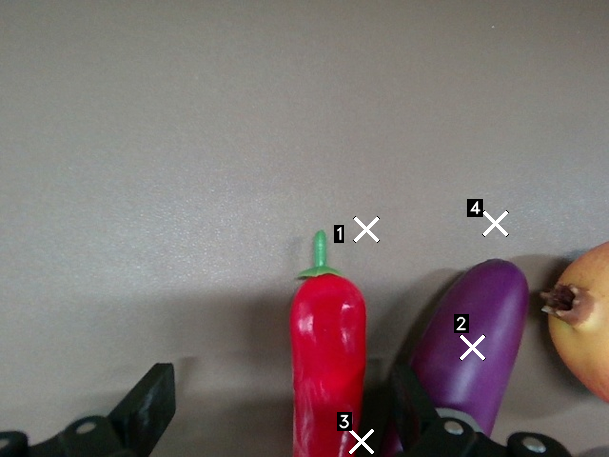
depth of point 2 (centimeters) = 14.6
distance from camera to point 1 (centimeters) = 18.1
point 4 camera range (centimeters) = 19.2
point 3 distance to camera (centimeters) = 16.9
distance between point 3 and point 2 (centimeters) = 6.9
